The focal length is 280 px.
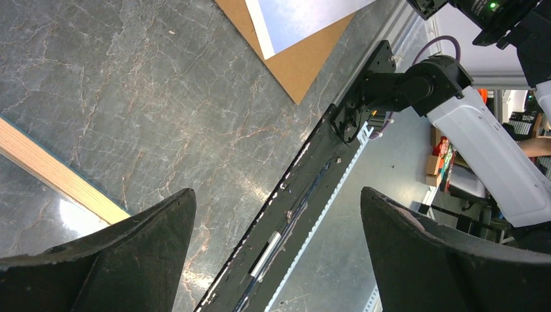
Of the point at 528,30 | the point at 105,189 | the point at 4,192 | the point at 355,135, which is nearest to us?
the point at 4,192

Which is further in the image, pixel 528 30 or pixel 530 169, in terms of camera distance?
pixel 530 169

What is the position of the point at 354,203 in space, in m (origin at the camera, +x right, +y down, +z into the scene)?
(0.151, 0.090, 0.540)

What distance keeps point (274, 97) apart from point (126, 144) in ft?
0.59

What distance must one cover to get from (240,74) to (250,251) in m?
0.23

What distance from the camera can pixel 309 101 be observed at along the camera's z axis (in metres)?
0.41

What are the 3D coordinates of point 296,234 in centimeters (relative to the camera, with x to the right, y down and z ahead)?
(3.3, 12.3, 44.3)

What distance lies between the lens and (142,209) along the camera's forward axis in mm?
278

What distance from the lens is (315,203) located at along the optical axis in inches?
18.16

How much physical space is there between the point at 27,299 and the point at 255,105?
12.02 inches

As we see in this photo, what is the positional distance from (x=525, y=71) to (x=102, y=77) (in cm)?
42.2

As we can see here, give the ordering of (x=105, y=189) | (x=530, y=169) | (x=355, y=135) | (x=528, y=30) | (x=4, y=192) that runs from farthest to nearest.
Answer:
(x=355, y=135) > (x=530, y=169) > (x=528, y=30) > (x=105, y=189) > (x=4, y=192)

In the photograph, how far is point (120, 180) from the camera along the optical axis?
0.851 ft

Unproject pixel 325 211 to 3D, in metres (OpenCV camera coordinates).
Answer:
(0.085, 0.094, 0.485)

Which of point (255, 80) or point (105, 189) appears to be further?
point (255, 80)

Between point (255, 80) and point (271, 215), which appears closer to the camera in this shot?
point (255, 80)

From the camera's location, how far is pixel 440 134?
0.76 metres

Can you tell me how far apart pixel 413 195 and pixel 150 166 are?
2.249 ft

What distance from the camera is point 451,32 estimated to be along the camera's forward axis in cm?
63.8

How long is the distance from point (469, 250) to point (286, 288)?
0.43 metres

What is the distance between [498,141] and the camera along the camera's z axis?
0.36 metres

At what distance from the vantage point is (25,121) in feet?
0.68

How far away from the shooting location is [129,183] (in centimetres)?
26.6
